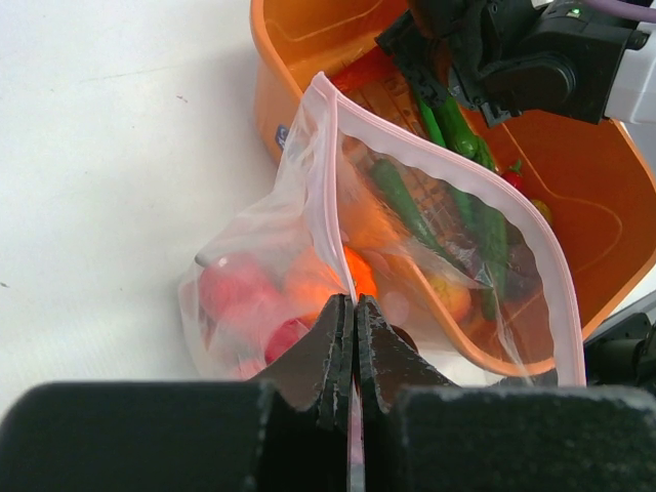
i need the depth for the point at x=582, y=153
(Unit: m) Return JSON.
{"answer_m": 0.437}
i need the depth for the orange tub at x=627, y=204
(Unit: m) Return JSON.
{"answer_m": 0.410}
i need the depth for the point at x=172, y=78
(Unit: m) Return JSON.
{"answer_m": 0.476}
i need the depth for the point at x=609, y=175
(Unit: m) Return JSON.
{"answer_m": 0.422}
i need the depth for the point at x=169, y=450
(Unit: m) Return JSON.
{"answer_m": 0.032}
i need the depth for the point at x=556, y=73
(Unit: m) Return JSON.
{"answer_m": 0.257}
